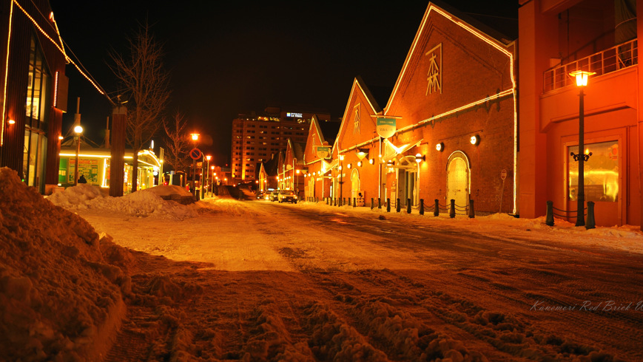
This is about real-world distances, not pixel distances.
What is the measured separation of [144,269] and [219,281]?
57.8 inches

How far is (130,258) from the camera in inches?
241

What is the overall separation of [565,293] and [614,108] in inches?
515

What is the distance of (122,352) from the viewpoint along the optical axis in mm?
3149

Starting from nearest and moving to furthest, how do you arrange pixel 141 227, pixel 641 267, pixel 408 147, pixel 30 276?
pixel 30 276 → pixel 641 267 → pixel 141 227 → pixel 408 147

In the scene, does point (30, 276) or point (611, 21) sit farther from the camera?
point (611, 21)

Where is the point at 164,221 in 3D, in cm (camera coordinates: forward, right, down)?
(1508, -571, 146)

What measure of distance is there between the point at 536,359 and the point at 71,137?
45.5 metres

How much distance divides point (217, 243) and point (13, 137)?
1596cm

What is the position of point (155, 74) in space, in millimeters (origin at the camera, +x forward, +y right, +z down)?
(25319, -10215, -6575)

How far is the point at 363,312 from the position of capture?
4.00 m

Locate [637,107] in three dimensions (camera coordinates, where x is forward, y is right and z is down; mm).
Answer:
(13409, 10851, -2529)

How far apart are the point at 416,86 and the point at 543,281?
26701mm

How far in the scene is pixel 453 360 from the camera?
2.81 meters

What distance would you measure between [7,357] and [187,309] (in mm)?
1874

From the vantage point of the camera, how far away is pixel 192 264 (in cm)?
690

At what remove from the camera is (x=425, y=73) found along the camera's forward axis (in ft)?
95.1

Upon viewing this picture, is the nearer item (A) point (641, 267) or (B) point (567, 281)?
(B) point (567, 281)

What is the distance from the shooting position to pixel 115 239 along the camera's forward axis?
32.5ft

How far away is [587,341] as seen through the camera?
10.6 feet

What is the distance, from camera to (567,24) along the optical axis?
61.0 ft

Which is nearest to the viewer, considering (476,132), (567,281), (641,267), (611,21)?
(567,281)

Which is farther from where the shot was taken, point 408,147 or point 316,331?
point 408,147
